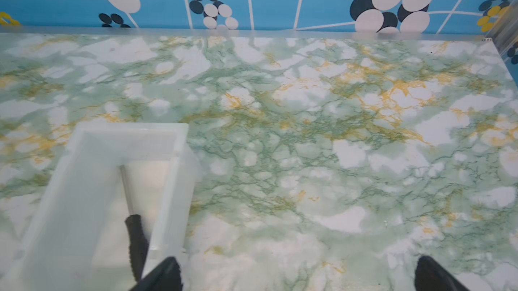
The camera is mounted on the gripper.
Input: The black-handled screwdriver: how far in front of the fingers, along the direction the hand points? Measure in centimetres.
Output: About 14.5 centimetres along the axis.
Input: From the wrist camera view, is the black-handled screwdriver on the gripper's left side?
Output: yes
